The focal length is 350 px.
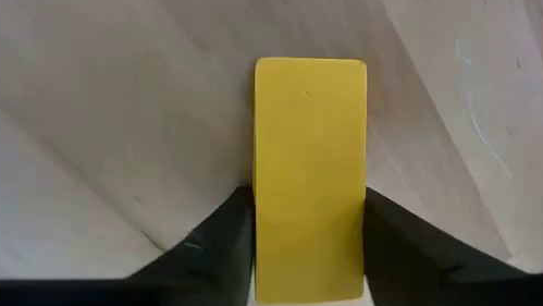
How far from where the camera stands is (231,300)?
0.069m

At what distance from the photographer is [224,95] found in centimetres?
8.4

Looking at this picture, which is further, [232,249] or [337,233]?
[337,233]

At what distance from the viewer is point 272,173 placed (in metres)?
0.087

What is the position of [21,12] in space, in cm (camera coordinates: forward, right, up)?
(7.0, -5.0, 2.8)

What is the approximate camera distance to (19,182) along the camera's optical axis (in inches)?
3.41

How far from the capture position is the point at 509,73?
0.091 metres

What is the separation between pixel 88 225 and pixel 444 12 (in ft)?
0.342

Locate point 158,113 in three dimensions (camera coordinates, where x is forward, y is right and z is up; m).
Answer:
(0.083, -0.026, 0.009)

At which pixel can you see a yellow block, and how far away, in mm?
[310,179], 88 mm

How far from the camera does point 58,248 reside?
3.82 inches

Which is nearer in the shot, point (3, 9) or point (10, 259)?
point (3, 9)

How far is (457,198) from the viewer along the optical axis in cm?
10.9

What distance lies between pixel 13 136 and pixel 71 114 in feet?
0.047

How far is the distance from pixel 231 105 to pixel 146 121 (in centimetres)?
2.0

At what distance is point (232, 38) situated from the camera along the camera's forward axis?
0.256 feet

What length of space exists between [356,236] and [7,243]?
0.301 ft
